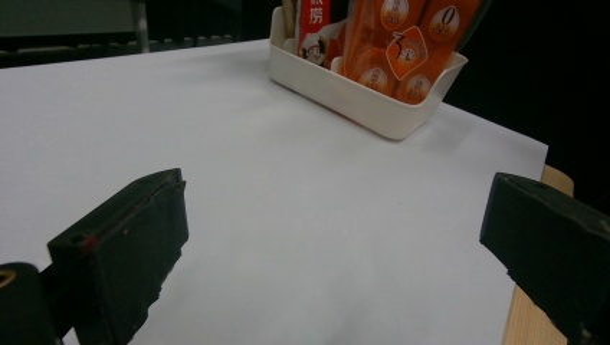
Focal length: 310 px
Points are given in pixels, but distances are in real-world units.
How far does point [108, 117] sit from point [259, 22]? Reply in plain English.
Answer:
The distance is about 129.6 centimeters.
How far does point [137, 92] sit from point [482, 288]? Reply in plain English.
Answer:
The distance is about 37.8 centimeters.
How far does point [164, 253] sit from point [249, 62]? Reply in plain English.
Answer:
The distance is about 45.9 centimeters.
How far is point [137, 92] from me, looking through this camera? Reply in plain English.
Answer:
Depth: 34.4 centimeters.
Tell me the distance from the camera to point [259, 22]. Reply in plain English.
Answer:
Close to 142.5 centimeters.
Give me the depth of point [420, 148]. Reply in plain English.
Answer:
Its depth is about 37.6 centimeters.
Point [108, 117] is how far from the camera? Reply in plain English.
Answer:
Maybe 29.7 centimeters.
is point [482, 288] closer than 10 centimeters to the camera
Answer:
No
